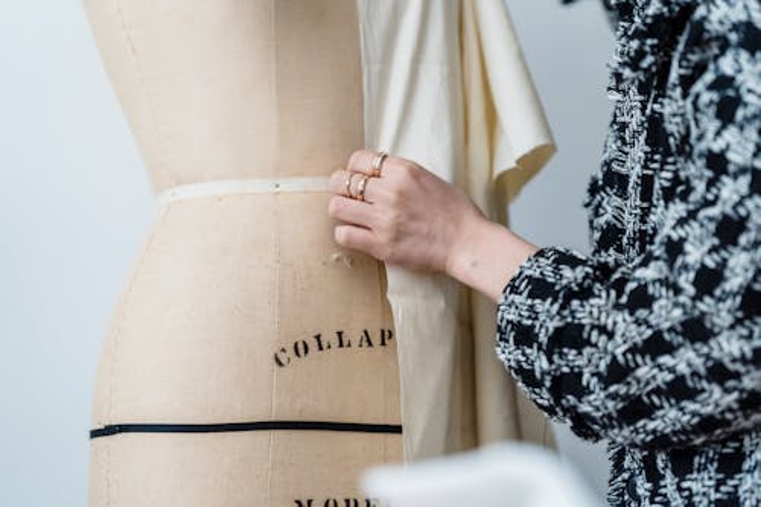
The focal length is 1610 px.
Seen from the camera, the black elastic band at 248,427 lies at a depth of 1461 mm.
